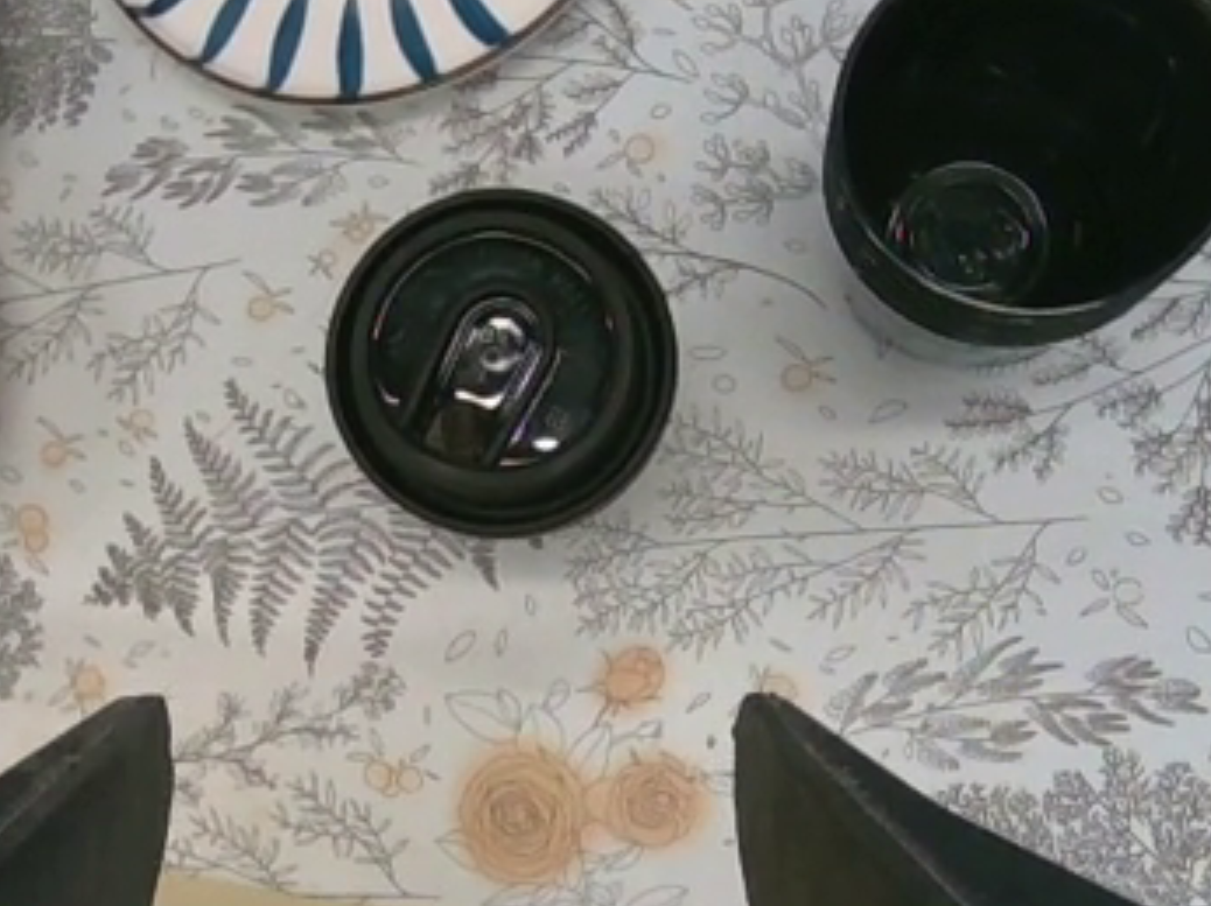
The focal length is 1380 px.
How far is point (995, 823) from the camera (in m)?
0.411
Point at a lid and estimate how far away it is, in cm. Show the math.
Pixel: (502, 365)
Edge pixels: (425, 516), (580, 206)
Size in pixels = sqrt((580 - 425)^2 + (516 - 206)^2) = 347 px
Actual size: about 8.8 cm
Depth = focal length * actual size / size in pixels = 1380 * 8.8 / 347 = 35.0 cm
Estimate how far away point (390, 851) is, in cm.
44.5
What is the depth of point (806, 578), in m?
0.425
